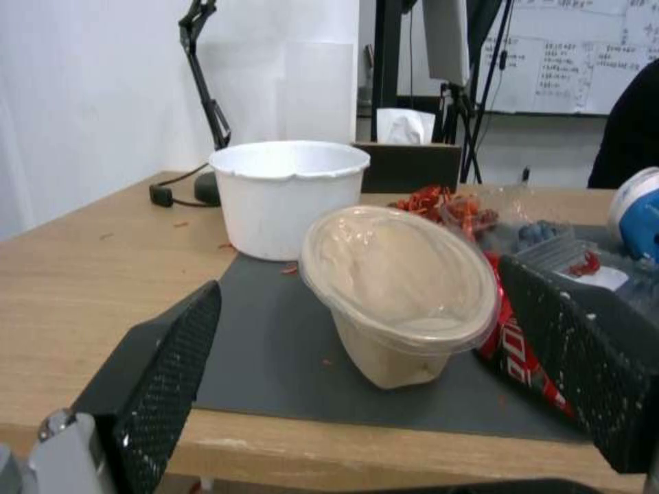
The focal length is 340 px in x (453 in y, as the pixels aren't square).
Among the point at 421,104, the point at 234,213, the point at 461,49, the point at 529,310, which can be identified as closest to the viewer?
the point at 529,310

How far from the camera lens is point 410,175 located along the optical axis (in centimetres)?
70.4

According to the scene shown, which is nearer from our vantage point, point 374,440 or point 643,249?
point 374,440

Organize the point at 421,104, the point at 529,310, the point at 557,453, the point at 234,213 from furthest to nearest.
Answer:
the point at 421,104, the point at 234,213, the point at 557,453, the point at 529,310

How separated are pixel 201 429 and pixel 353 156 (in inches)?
14.85

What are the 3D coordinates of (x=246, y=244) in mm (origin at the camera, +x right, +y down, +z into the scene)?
(-104, -4, 428)

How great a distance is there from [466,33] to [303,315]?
3.783 ft

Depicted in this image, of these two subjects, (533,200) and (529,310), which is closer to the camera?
(529,310)

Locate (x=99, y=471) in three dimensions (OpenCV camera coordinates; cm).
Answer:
(-4.4, 3.2, 6.3)

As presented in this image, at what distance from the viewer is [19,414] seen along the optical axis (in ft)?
0.776

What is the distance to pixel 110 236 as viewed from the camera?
1.651 feet

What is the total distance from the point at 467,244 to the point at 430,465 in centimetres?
14.4

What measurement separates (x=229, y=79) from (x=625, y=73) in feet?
9.312

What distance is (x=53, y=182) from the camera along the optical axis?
860 mm

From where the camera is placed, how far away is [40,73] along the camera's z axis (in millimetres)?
794

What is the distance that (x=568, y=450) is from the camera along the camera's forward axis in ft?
0.680

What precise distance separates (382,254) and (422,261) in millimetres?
42

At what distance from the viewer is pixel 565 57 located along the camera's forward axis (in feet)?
7.546

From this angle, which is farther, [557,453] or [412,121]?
[412,121]

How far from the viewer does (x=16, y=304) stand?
1.144 feet

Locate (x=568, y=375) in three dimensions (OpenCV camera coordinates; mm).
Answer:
(63, 25, 87)

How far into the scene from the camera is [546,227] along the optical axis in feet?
1.542

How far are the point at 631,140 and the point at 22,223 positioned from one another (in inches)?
91.12
